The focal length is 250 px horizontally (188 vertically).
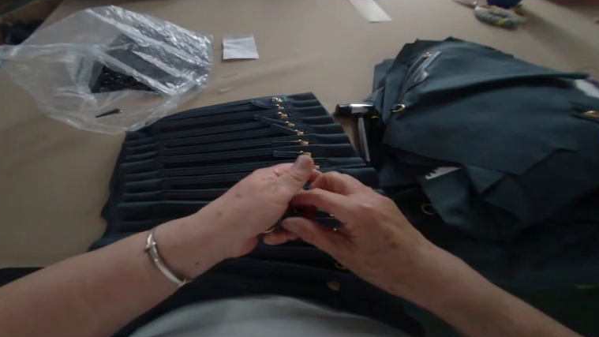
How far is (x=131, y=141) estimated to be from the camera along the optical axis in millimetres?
314

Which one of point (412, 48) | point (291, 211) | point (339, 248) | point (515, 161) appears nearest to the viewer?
point (339, 248)

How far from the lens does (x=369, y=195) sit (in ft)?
0.754

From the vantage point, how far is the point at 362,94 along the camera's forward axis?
0.464m

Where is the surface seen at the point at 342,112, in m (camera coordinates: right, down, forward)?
(0.071, -0.126, 0.419)

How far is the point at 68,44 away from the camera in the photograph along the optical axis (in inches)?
9.42

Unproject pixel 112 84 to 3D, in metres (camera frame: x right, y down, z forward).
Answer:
(-0.356, -0.208, 0.387)

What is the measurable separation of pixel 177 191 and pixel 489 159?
360 mm

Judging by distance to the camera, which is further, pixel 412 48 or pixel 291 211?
pixel 412 48

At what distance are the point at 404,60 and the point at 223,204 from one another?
48.1 centimetres

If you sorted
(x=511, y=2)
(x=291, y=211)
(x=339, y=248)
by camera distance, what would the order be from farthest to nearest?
1. (x=511, y=2)
2. (x=291, y=211)
3. (x=339, y=248)

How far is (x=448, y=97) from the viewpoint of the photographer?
37.4 cm

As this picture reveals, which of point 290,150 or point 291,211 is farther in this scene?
point 290,150

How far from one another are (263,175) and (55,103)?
0.380 metres

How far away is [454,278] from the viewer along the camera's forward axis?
0.702 feet

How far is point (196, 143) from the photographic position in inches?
12.66

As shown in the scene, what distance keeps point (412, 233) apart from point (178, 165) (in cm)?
25.9

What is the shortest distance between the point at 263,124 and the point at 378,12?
56.7 centimetres

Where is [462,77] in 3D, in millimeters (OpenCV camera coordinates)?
(243, -185, 394)

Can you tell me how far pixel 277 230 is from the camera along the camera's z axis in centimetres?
23.6

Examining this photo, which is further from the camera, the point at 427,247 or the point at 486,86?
the point at 486,86

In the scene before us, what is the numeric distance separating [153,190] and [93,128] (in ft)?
0.640

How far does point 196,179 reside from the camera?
298mm
